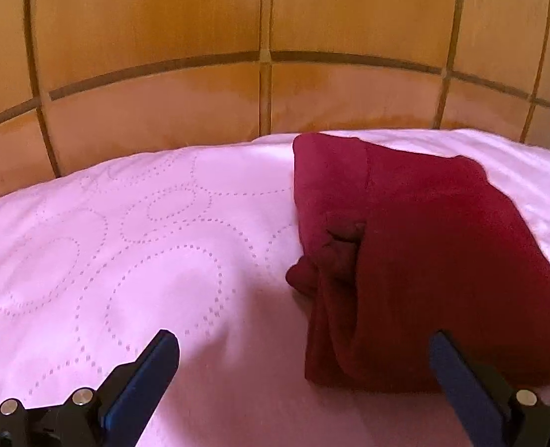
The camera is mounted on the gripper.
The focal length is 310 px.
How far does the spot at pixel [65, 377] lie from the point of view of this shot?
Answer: 16.5 cm.
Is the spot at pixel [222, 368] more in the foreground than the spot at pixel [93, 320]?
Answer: Yes.
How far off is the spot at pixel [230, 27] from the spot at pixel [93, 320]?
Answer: 43.4 cm.
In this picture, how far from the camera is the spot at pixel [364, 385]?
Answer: 15.5 cm.
